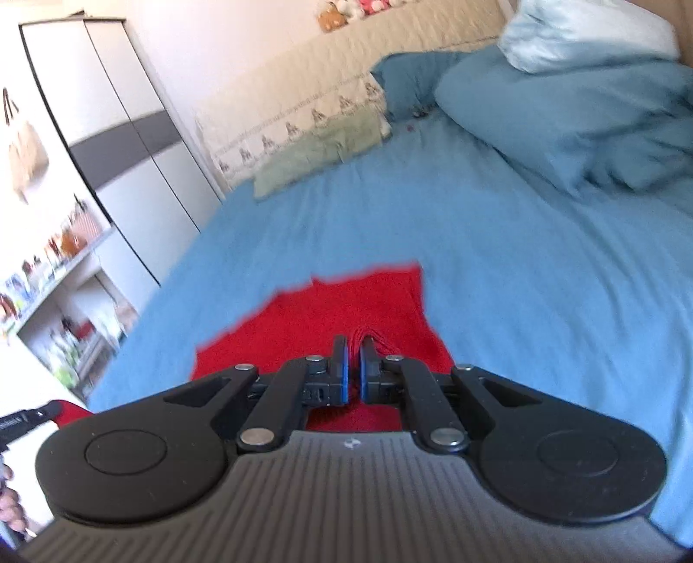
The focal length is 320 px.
**How far does the wardrobe near (x=122, y=152) lie from the point of view of this shot (centimeters)? Answer in JSON.**
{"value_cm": 122}

**I want to know how far the spot at pixel (x=491, y=522) is from the camera. Answer in centimeters. Answer in JSON.**
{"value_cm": 4}

**Distance of the spot at pixel (x=250, y=20) from the lens (centimeters)? Answer in JSON.**
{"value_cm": 126}

**Work out how far the wardrobe near (x=122, y=152) is from the spot at pixel (x=128, y=148). Answer in centimeters. Answer in JSON.**
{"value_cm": 6}

**Compute the depth of the spot at pixel (x=128, y=148) in camera coordinates. Answer in centimeters. Answer in JSON.**
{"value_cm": 127}

**distance from the spot at pixel (x=169, y=526) to the spot at pixel (x=345, y=67) (centimeters)? Answer in JSON.**
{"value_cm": 173}

